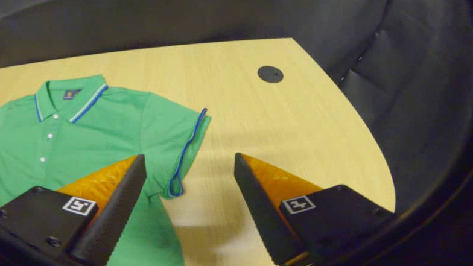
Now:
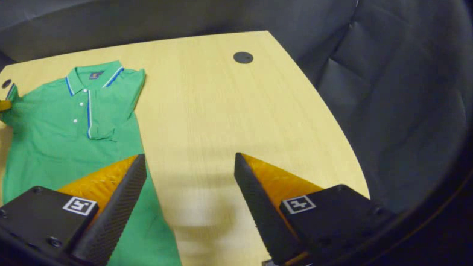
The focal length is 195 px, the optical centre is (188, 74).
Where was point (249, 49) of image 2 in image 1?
[272, 60]
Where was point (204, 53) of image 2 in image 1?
[217, 66]
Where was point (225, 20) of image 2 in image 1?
[243, 23]
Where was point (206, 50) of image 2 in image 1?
[220, 62]
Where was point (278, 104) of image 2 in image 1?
[323, 141]
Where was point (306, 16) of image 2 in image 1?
[334, 22]
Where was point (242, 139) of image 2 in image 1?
hidden
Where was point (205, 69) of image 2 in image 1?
[221, 90]
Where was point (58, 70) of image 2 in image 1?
[29, 83]
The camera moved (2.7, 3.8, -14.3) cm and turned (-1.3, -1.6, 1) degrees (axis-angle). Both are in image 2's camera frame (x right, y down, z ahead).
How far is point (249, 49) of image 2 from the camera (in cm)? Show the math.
Match in image 1: (272, 60)
Lens distortion: too large to triangulate
Depth: about 54.5 cm
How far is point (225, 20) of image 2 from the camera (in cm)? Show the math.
Match in image 1: (243, 23)
Lens distortion: too large to triangulate
Depth: about 59.2 cm
